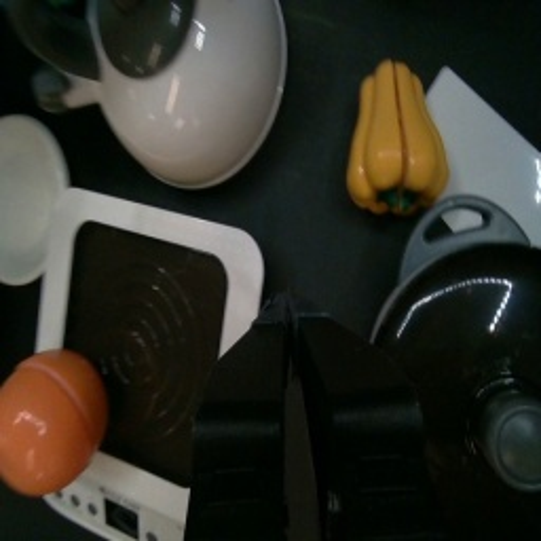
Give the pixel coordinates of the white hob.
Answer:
(159, 318)

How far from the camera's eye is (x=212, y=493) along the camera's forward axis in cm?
6.9

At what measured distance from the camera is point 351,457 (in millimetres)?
71

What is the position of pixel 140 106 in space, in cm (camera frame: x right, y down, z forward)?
(-6.8, -6.5, 17.4)

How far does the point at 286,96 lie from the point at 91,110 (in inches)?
5.74

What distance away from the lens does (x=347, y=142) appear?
0.203m

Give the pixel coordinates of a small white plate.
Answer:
(22, 195)

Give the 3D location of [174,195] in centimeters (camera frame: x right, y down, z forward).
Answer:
(-6.6, -3.9, 22.9)

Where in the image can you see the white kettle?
(195,85)

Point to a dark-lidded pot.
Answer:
(476, 296)

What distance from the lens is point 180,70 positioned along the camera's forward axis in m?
0.166

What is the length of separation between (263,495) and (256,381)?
0.79 inches

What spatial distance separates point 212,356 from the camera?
208 millimetres

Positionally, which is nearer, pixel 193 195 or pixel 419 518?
pixel 419 518

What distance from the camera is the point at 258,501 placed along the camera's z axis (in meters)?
0.067

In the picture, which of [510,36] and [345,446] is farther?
[510,36]

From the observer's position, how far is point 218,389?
79 mm

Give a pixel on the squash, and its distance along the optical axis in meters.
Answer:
[392, 138], 0.172 meters

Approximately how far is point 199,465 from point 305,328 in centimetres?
4.9

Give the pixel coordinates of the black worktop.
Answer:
(318, 191)

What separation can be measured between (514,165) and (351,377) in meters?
0.171

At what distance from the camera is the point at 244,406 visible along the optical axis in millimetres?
74
